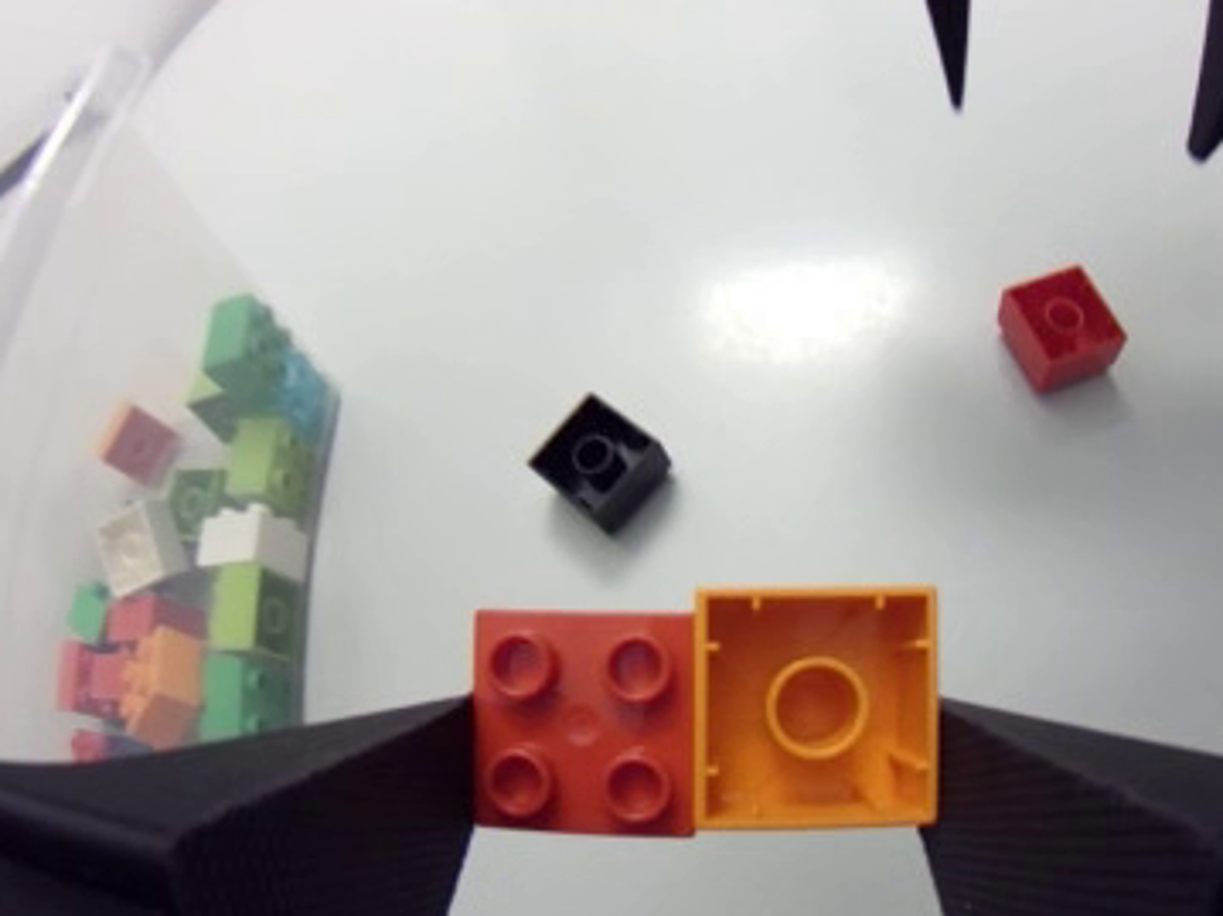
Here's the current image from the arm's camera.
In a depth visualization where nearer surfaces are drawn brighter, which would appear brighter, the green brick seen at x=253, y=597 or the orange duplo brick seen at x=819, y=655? The orange duplo brick
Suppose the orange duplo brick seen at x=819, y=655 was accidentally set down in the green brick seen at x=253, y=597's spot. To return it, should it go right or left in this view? Right
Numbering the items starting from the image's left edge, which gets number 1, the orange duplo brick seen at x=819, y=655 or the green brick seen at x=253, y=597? The green brick
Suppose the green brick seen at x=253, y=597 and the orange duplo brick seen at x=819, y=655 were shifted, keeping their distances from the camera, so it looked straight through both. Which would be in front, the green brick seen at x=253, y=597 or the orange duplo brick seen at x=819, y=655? The orange duplo brick
